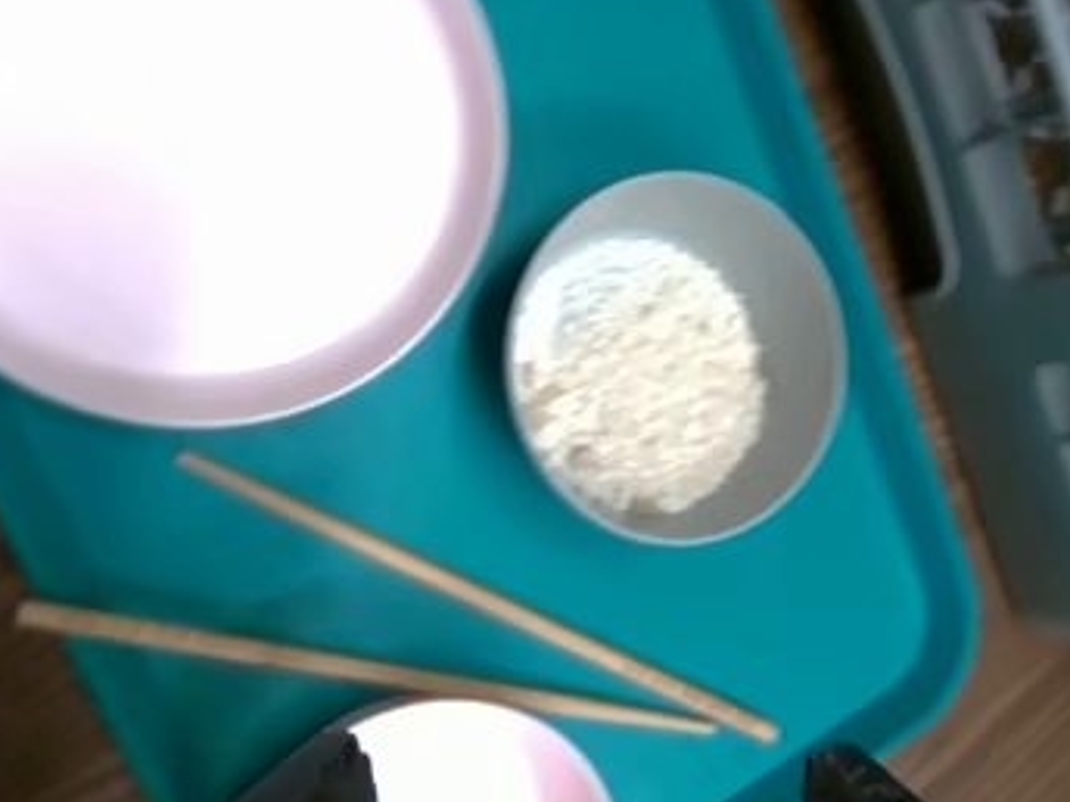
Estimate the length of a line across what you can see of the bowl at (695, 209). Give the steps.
Physical span ≈ 12.2 cm
Edges: (674, 172), (674, 542)
Apparent span = 542 - 172 = 370 px
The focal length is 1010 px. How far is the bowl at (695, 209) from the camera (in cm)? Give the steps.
Distance from the camera = focal length · physical span / apparent span = 1010 · 12.2 / 370 = 33.3 cm
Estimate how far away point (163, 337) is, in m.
0.309
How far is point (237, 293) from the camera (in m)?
0.317
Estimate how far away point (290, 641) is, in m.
0.328
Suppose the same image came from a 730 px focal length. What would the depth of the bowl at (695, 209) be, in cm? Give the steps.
Distance from the camera = focal length · physical span / apparent span = 730 · 12.2 / 370 = 24.1 cm
